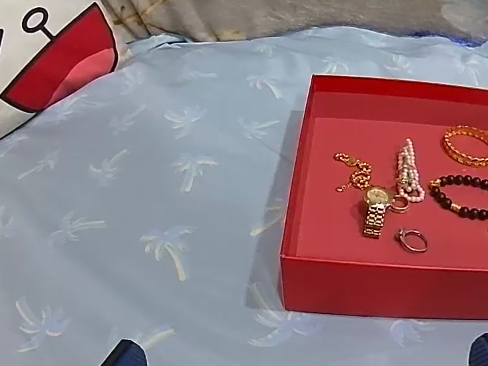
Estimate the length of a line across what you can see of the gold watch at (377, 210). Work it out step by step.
Actual size ≈ 3.8 cm
Edges: (376, 237), (378, 187)
Size in the image = √((378 - 376)² + (237 - 187)²) = 50 px
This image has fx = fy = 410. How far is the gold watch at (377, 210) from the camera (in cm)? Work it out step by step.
Depth = focal length × actual size / size in the image = 410 × 3.8 / 50 = 31.2 cm
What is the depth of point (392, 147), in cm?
37.4
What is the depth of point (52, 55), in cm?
41.1
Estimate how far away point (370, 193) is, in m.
0.30
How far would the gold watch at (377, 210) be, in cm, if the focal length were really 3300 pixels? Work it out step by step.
Depth = focal length × actual size / size in the image = 3300 × 3.8 / 50 = 250.8 cm
